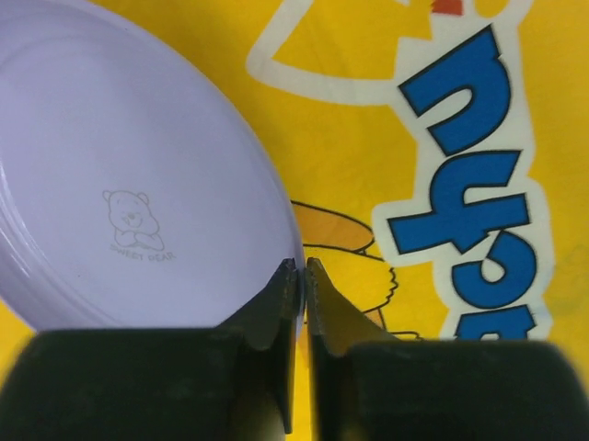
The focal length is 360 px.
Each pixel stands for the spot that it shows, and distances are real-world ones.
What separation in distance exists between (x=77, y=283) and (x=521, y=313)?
250 millimetres

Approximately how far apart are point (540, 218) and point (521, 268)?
0.03 m

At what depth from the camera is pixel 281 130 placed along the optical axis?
171mm

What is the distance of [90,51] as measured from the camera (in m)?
0.14

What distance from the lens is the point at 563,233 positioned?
7.00 inches

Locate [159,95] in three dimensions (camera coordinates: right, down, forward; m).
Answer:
(-0.058, -0.052, 0.148)

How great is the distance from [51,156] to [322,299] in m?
0.15

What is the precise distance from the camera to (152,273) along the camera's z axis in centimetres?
19.1

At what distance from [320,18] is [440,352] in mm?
154

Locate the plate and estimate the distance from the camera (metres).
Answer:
(139, 165), 0.165 metres

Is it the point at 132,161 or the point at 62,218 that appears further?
the point at 62,218

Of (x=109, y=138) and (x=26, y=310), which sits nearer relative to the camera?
(x=109, y=138)

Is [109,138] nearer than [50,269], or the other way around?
[109,138]

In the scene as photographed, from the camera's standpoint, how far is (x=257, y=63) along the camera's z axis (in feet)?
0.53

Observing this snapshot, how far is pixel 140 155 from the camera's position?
16.2 centimetres

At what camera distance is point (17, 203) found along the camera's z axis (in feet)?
0.61

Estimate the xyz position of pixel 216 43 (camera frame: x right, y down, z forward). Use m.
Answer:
(-0.037, -0.079, 0.159)

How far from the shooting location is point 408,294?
7.83 inches
